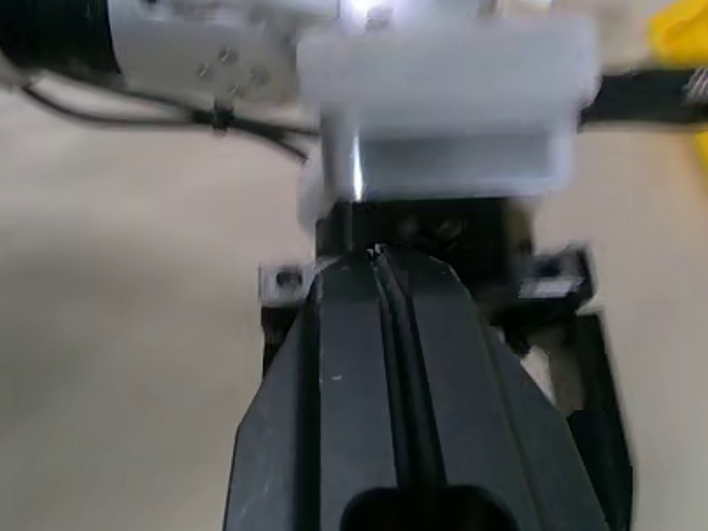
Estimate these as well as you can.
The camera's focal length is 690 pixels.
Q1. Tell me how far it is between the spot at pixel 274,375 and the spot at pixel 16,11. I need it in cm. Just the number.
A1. 17.7

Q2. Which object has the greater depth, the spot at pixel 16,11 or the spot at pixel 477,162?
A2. spot at pixel 16,11

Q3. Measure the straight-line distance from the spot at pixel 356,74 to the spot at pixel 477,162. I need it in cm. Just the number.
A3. 2.6

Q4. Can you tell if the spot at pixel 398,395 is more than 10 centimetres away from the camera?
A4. No.

